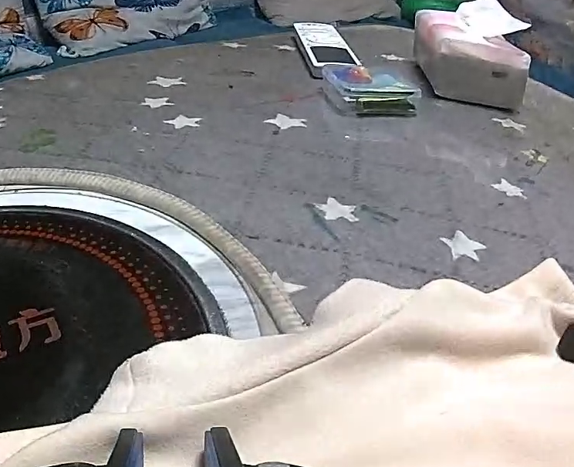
Depth reading at the point at x=35, y=434 (centimetres)?

15.8 centimeters.

Depth reading at the point at x=118, y=408 (centimetres)?

16.3 centimeters.

Depth reading at the point at x=282, y=25 (centimetres)?

208.6 centimeters.

Depth reading at the point at x=135, y=120 (centimetres)?

39.5 centimeters.

Depth reading at the point at x=160, y=447 (centimetres)?

15.2 centimeters.

